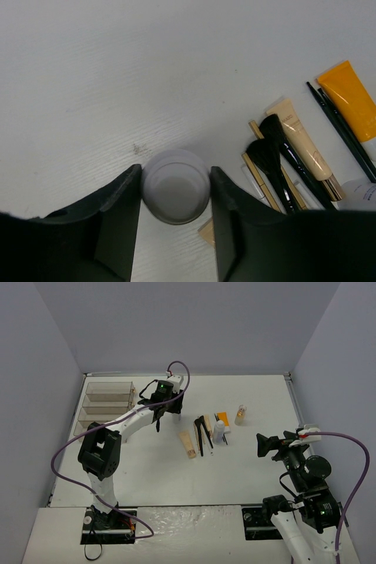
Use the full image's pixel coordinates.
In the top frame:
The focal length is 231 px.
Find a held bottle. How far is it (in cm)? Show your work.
Pixel: (177, 185)
Edge pixels: (175, 149), (175, 225)
Span in pixels = 225 − 149 = 76 px
True span ≈ 4.2 cm
Distance = focal length × true span / span in pixels = 231 × 4.2 / 76 = 12.8 cm
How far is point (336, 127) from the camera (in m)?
0.264
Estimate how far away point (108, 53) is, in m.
0.251
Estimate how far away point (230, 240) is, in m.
0.080
